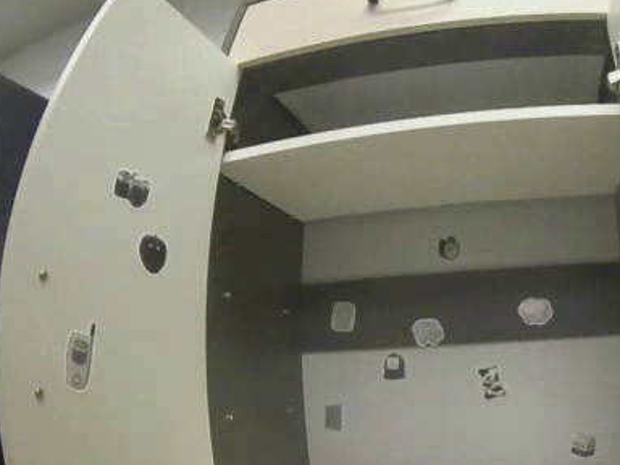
**How far does the camera sit from the spot at (397, 333)? Answer in m. Roughly is fine. Number only.**
0.76

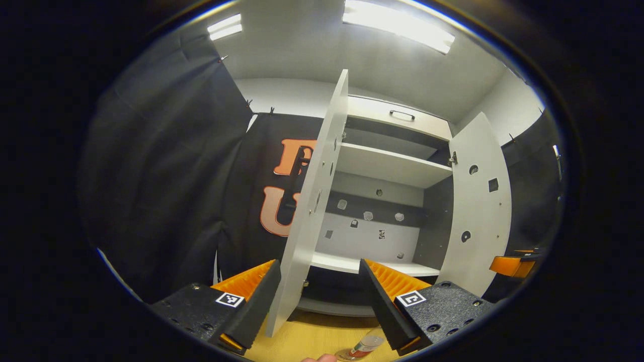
**How far does the camera sit from the spot at (368, 284)? Answer in m. Roughly is fine. Number only.**
0.11

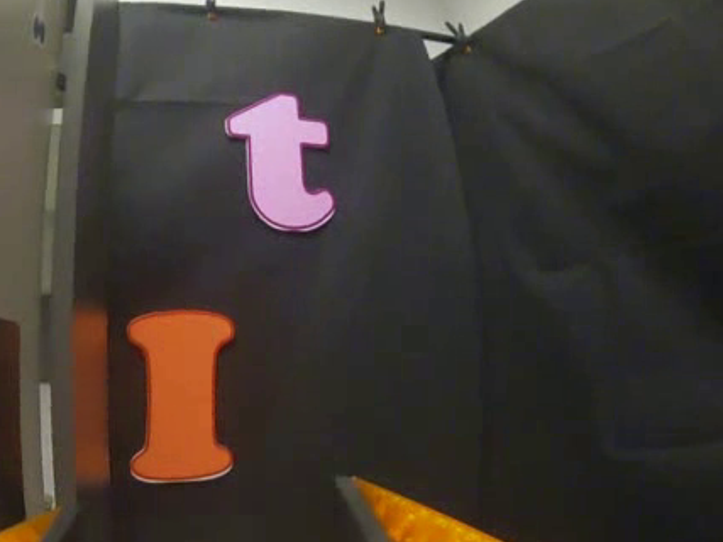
**How far does the camera sit from the spot at (510, 153)? Answer in m. Roughly is fine. Number only.**
0.96

